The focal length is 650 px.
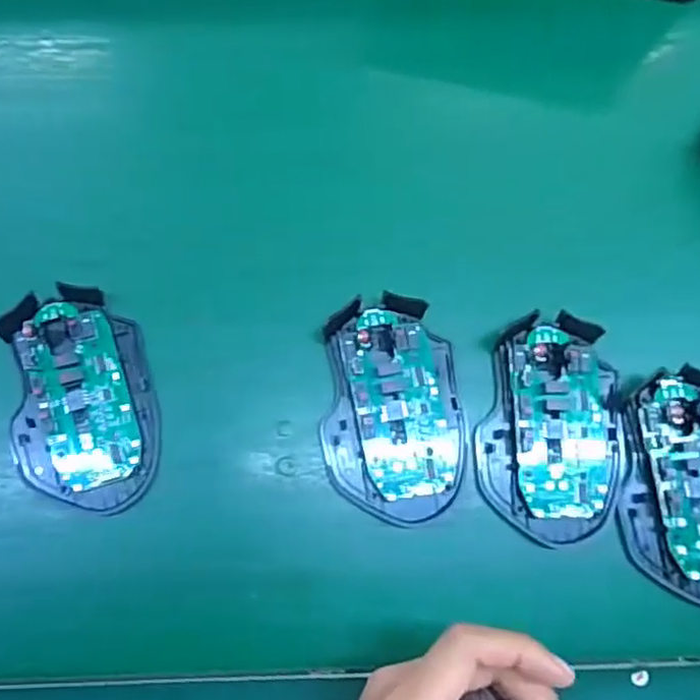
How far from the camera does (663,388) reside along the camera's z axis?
1.212ft

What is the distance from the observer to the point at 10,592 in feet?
0.969

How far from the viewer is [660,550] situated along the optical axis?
0.351 m

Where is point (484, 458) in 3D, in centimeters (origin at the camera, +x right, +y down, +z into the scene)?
(6.6, 5.9, 34.8)

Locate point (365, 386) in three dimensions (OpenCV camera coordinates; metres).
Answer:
(0.004, 0.021, 0.339)

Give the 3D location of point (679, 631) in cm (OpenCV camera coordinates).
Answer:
(16.2, 14.5, 34.7)

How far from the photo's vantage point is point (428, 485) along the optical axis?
0.335 metres

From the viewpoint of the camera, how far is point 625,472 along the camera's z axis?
358 mm

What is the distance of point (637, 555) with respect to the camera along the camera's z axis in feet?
1.147

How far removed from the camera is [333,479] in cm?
33.7

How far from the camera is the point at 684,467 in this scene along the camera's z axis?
0.354 m

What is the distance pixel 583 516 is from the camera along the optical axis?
1.130 ft
